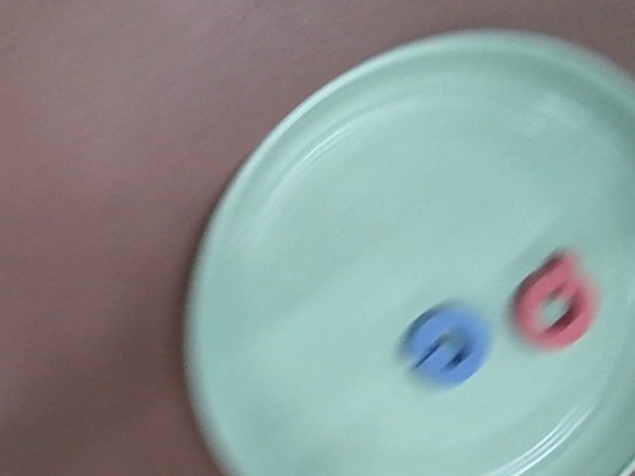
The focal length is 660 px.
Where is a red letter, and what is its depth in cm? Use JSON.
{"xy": [556, 304], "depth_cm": 26.1}
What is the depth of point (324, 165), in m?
0.238
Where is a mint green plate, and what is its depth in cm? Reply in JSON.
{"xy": [371, 215], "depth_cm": 24.6}
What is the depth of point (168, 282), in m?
0.247
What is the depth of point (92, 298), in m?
0.245
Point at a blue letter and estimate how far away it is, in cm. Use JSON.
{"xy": [446, 343], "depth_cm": 25.8}
